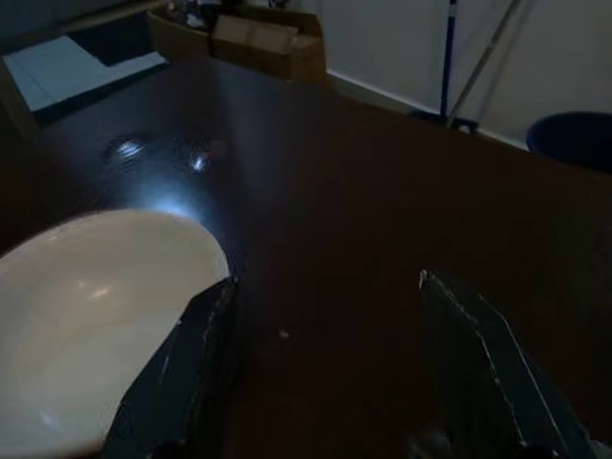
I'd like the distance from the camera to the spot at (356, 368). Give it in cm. Roughly 25.2 centimetres.
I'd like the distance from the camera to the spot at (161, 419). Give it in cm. Roughly 6.8 centimetres.
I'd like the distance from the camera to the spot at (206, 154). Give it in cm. Roughly 43.2 centimetres.
